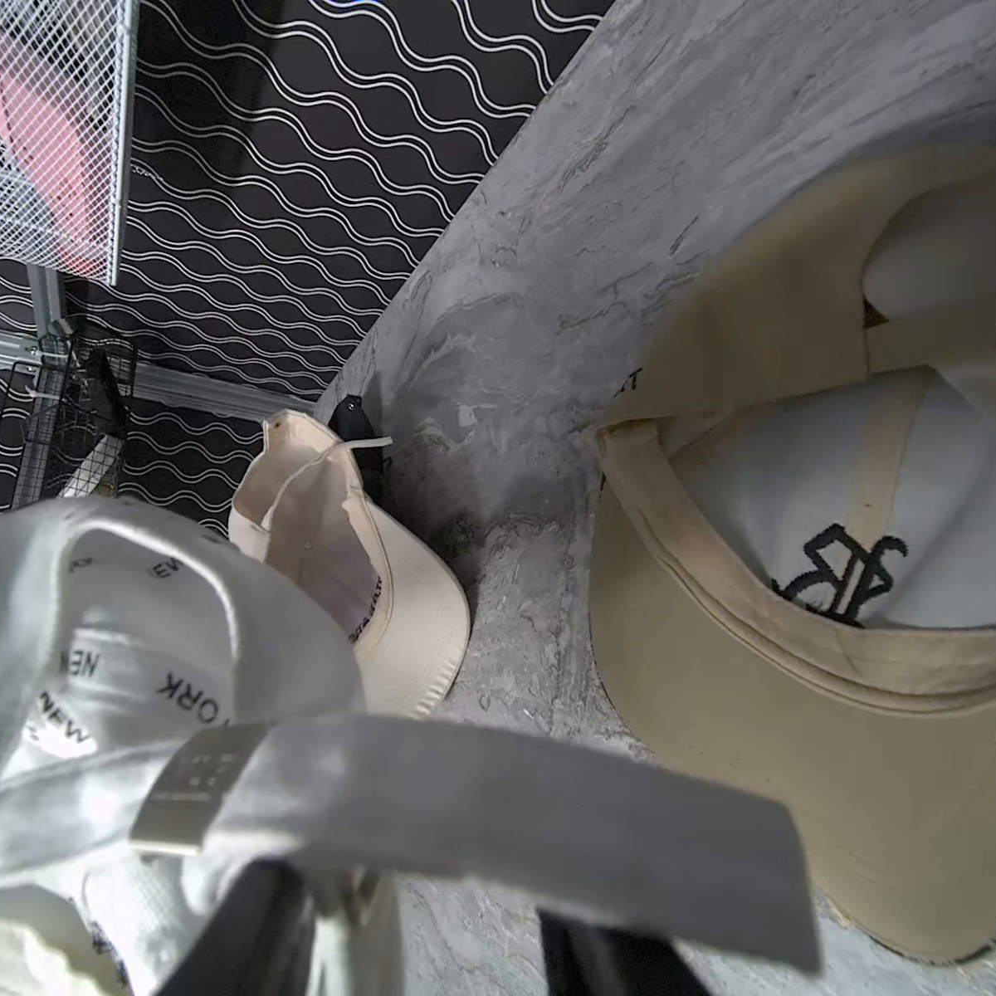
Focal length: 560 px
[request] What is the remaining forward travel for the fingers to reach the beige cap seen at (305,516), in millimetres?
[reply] Looks like 395 millimetres.
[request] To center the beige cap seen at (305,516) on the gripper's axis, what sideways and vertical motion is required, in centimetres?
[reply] It's 12 centimetres to the left and 17 centimetres down in the gripper's frame.
